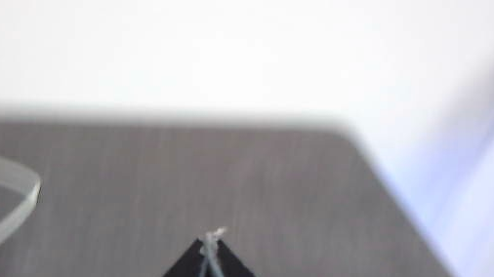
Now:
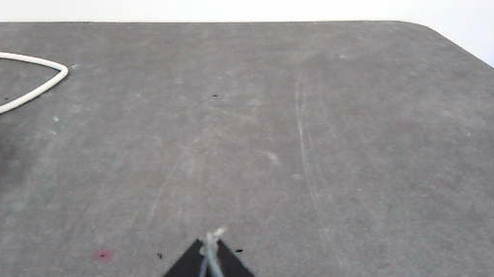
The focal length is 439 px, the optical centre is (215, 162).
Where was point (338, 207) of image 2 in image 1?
out of view
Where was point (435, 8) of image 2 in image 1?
[359, 115]
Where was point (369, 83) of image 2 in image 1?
[294, 208]
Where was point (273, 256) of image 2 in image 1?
out of view
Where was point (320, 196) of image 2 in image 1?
out of view
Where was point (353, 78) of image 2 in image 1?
[282, 201]
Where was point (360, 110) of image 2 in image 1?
[282, 243]
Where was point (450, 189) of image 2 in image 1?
out of view
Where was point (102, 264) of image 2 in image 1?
out of view
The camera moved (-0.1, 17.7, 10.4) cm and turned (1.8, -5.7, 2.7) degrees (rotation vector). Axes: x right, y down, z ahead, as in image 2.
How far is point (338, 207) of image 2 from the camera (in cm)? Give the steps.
Same point in image 1: out of view, so can't triangulate
Estimated depth ~ 33.4 cm
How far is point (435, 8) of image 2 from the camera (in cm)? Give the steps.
Same point in image 1: (359, 115)
Lens distortion: small
Without the rotation = (359, 115) rotated by (-1.8, 5.7, -2.7) degrees = (406, 119)
Shift in y = 119 - 8 = 111 px
Pixels from centre = 119 - 162 = -43 px
Depth = (focal length * move down - pixels from centre * move ahead) / shift = (439 * 17.7 - (-43) * 10.4) / 111 = (7770.3 - (-447.2)) / 111 = 8217.5 / 111 = 74.0 cm
